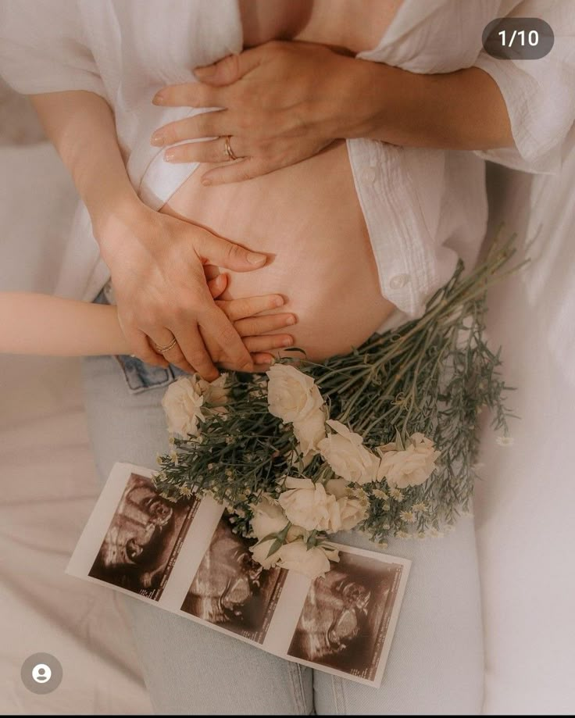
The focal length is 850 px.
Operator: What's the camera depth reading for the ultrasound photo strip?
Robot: 733 mm
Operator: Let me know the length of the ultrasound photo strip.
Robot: 282 mm
